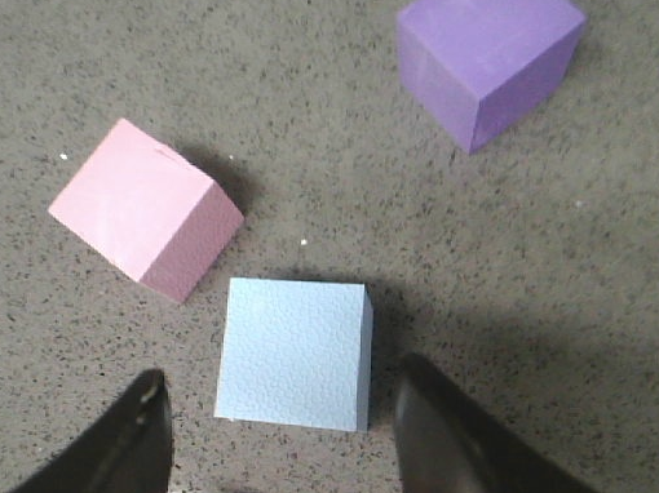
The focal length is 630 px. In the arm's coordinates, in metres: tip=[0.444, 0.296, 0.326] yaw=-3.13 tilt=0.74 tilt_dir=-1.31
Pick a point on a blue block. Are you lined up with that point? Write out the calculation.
Blue block: at (299, 336)
Where the gripper would land if lowered vertically: (388, 446)
Offset right in the image: about -0.028 m
Offset up in the image: about 0.042 m
Image right, in the arm's axes = (cos(yaw), sin(yaw)) = (cos(-3.13), sin(-3.13)) = (-1.000, -0.012)
Image up, in the arm's axes = (-sin(yaw), cos(yaw)) = (0.012, -1.000)
Move = offset right * image right + offset up * image up = -0.028 * (-1.000, -0.012) + 0.042 * (0.012, -1.000) = (0.029, -0.042) m
Goal = tip + move = (0.444, 0.296) + (0.029, -0.042) = (0.473, 0.254) m
Length of the move = sqrt(0.029^2 + (-0.042)^2) = 0.051 m
Lined up (within 0.02 m)? 0.051 >= 0.02, so no
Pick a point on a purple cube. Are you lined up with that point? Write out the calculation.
Purple cube: at (489, 39)
Where the gripper would land if lowered vertically: (388, 446)
Offset right in the image: about 0.064 m
Offset up in the image: about 0.171 m
Image right, in the arm's axes = (cos(yaw), sin(yaw)) = (cos(-3.13), sin(-3.13)) = (-1.000, -0.012)
Image up, in the arm's axes = (-sin(yaw), cos(yaw)) = (0.012, -1.000)
Move = offset right * image right + offset up * image up = 0.064 * (-1.000, -0.012) + 0.171 * (0.012, -1.000) = (-0.062, -0.172) m
Goal = tip + move = (0.444, 0.296) + (-0.062, -0.172) = (0.382, 0.124) m
Length of the move = sqrt((-0.062)^2 + (-0.172)^2) = 0.183 m
Lined up (within 0.02 m)? 0.183 >= 0.02, so no
